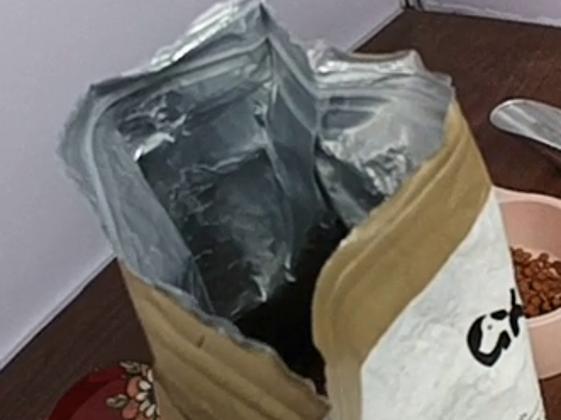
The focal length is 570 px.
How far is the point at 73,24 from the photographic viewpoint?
59.4 cm

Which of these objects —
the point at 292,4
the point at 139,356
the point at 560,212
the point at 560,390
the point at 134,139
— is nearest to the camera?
the point at 134,139

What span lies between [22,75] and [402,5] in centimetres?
65.1

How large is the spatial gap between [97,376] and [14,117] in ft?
0.957

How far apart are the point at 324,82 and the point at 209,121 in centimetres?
3.7

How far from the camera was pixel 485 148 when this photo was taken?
23.02 inches

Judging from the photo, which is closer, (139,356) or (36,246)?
(139,356)

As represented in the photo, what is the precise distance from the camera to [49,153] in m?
0.619

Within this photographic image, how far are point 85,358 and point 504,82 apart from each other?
0.587 meters

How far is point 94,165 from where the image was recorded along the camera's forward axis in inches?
5.54

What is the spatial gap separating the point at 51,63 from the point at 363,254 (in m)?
0.585

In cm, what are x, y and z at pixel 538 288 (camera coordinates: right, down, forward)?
(20.5, 6.4, 42.0)

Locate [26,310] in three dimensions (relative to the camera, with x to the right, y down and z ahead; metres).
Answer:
(-0.312, 0.123, 0.646)

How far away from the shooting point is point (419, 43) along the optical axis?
2.637 feet

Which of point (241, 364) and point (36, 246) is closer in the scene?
point (241, 364)

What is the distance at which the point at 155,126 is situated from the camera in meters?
0.157

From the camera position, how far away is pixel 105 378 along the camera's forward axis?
51.7cm

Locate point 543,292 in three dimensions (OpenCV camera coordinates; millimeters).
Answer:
(208, 67, 418)

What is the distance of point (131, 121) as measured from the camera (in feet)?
0.502

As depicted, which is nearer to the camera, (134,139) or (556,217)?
(134,139)

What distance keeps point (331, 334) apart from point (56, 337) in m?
0.591

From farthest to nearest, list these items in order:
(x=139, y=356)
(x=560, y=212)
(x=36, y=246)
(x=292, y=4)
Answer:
(x=292, y=4), (x=36, y=246), (x=139, y=356), (x=560, y=212)

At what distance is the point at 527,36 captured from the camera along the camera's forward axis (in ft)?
2.363
